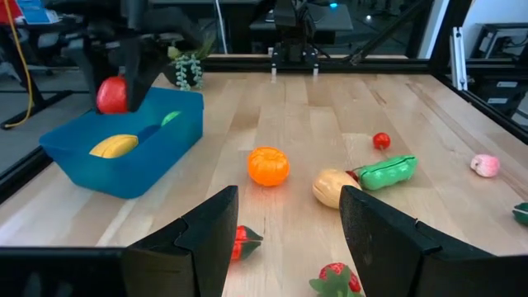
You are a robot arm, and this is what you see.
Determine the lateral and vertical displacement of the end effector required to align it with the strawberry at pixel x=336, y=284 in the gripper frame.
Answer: 1.7in right, 4.4in down.
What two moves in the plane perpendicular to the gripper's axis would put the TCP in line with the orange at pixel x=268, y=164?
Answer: 0.3in left, 2.6in down.
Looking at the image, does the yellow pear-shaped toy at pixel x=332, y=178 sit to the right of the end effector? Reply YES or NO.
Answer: YES.
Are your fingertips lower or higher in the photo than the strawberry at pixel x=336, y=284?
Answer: Higher.
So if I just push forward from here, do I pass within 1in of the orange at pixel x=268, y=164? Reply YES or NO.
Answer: NO.
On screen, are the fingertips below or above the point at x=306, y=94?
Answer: Below.
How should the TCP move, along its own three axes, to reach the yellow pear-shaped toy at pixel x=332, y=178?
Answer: 2.4in right, 2.9in down, 6.6in forward.
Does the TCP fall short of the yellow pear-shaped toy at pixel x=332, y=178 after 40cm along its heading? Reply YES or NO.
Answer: NO.
